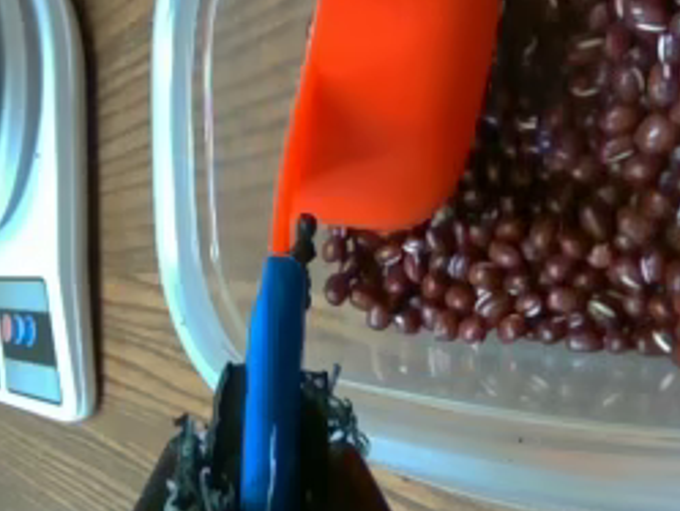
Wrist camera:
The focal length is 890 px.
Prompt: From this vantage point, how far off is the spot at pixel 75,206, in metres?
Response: 0.372m

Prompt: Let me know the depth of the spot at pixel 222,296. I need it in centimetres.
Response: 19.2cm

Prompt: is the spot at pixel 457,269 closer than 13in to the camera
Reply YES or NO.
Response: YES

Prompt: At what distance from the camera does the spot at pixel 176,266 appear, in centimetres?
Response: 19.1cm

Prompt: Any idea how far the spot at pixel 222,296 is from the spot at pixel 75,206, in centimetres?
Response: 20.3cm

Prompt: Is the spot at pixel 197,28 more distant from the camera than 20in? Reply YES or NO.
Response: NO

